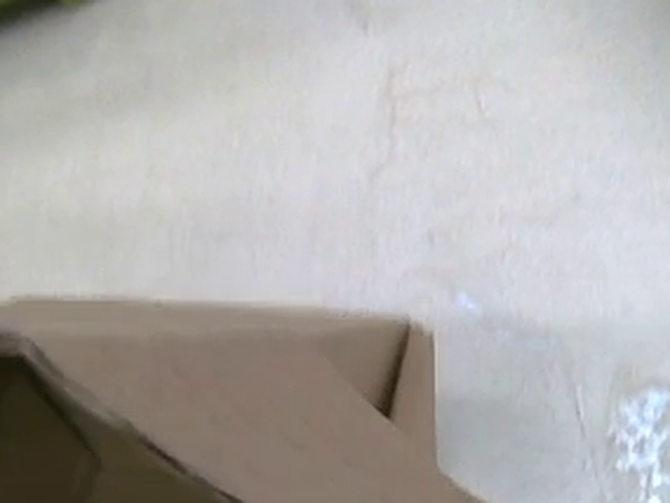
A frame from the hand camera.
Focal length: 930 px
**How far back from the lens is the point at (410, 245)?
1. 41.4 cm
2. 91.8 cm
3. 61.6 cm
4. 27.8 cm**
4

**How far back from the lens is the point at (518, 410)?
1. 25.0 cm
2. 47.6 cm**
1

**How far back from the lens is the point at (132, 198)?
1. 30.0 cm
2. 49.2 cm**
1

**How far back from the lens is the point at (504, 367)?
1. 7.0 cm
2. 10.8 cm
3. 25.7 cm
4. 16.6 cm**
3

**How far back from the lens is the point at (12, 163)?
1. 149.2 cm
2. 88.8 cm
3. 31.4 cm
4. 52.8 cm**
3

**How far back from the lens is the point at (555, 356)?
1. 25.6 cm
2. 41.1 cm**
1

